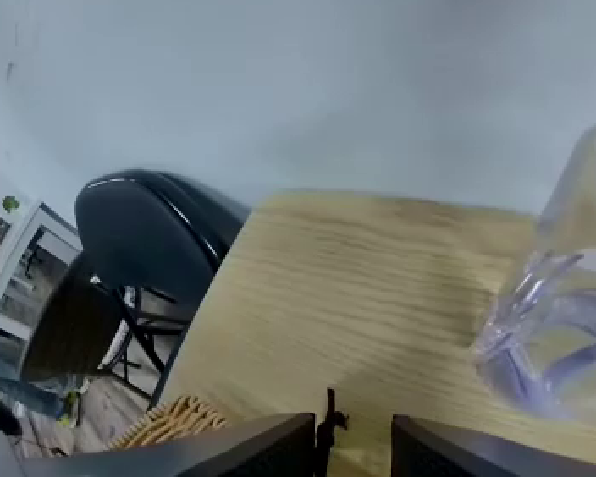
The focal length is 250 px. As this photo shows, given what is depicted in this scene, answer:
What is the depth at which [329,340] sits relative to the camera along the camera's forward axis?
127mm

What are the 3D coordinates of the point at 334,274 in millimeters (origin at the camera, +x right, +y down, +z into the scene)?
(21, 21, 148)

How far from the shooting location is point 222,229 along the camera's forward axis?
246 mm

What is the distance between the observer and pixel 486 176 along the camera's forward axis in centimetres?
11.3

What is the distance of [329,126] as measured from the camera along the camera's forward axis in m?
0.142

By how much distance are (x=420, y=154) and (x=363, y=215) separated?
0.173 ft

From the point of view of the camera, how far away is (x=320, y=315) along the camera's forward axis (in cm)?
13.7

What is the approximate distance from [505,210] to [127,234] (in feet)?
1.285

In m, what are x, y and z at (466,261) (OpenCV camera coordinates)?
(0.089, 0.009, 0.118)

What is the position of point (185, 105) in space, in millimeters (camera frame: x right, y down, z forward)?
(-80, -94, 177)

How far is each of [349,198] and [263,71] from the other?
93 millimetres

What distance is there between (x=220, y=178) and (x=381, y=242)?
154 millimetres

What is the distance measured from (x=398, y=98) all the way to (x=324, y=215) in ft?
0.290

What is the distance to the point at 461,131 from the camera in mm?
105

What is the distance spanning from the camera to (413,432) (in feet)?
0.209

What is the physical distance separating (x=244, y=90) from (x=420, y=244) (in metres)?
0.135

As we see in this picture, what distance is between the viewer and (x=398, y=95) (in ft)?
0.358

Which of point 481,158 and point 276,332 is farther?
point 276,332

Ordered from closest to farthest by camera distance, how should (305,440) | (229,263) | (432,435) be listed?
(432,435) < (305,440) < (229,263)

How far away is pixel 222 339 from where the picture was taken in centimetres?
15.7

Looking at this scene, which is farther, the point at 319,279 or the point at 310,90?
the point at 319,279

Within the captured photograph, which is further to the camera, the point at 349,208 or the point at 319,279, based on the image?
the point at 349,208

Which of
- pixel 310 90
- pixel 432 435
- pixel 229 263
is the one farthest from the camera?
pixel 229 263
